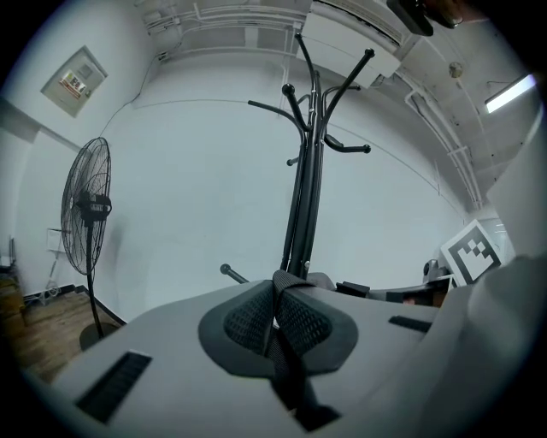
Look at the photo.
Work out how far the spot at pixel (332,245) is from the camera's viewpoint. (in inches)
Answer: 33.7
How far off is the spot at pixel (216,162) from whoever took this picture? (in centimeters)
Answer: 80.4
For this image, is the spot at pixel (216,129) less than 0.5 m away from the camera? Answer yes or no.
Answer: no
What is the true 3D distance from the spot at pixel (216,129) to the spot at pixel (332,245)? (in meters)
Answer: 1.211
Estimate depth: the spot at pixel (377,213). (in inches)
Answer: 37.0
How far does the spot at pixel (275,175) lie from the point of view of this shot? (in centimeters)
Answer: 84.4
